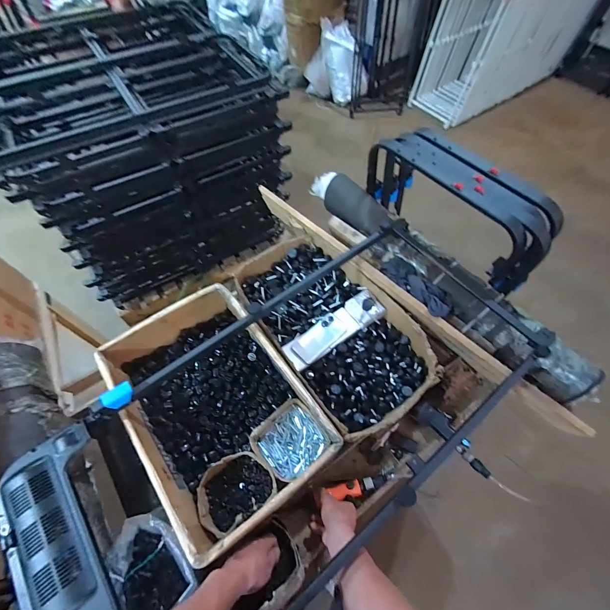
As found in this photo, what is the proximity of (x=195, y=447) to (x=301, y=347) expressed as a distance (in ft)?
1.176

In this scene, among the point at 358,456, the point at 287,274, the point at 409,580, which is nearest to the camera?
the point at 358,456

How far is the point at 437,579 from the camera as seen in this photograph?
129.9 centimetres

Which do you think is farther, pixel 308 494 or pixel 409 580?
pixel 409 580

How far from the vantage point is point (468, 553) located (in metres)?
1.297

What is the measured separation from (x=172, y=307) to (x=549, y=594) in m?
1.691

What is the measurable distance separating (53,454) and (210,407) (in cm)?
30.6

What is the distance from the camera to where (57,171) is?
1047 millimetres

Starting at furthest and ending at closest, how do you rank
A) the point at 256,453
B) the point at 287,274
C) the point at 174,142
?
the point at 174,142
the point at 287,274
the point at 256,453

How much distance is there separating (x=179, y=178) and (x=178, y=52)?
23.96 inches

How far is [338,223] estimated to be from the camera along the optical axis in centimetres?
101.2

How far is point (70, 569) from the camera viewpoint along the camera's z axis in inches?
18.14

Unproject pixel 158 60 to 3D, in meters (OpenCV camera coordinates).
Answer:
(-0.659, -1.095, 1.409)

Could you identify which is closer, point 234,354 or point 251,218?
point 234,354

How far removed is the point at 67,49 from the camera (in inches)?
60.48

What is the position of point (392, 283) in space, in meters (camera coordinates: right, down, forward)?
(0.237, -0.055, 0.811)

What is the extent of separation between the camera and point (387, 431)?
2.615ft

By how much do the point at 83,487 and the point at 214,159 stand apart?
1.275m

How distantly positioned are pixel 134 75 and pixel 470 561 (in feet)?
8.672

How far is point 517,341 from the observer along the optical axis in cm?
70.9

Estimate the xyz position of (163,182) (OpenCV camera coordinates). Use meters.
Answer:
(-0.582, -0.498, 1.264)

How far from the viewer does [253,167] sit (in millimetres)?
1594

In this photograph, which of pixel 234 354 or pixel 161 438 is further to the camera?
pixel 234 354
